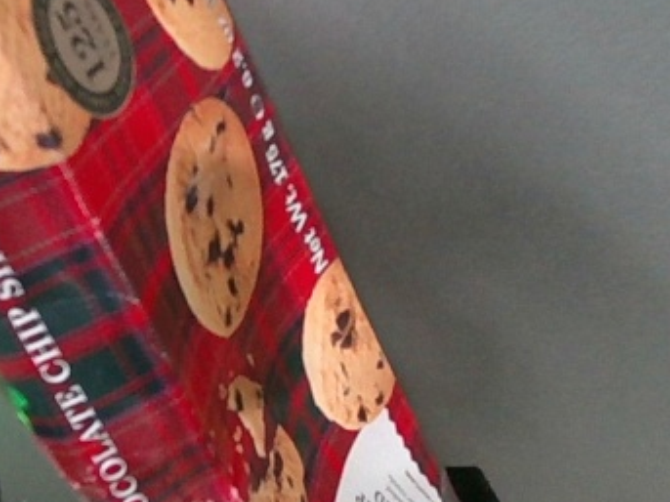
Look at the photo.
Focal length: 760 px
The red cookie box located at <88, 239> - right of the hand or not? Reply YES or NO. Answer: NO
